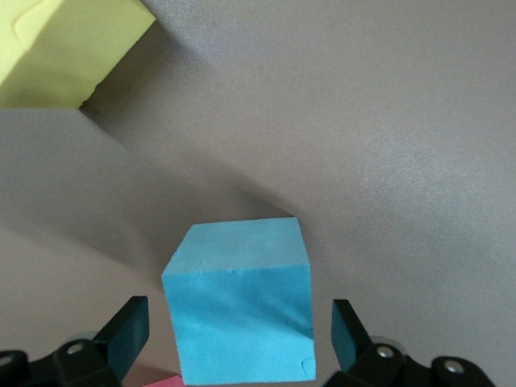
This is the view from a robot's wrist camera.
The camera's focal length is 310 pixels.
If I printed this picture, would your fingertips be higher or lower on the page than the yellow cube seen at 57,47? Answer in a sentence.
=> In the picture, the fingertips appear lower than the yellow cube seen at 57,47.
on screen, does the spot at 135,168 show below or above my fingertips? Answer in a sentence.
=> In the image, the spot at 135,168 is above the fingertips.
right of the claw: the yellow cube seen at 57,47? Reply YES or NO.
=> NO
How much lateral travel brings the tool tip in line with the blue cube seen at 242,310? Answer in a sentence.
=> Centering the tool tip on the blue cube seen at 242,310 calls for a sideways translation of 0.3 cm right.
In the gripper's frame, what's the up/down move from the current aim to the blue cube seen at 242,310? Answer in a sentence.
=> The gripper's vertical error to the blue cube seen at 242,310, expressed in its own frame, is 1.7 cm up.
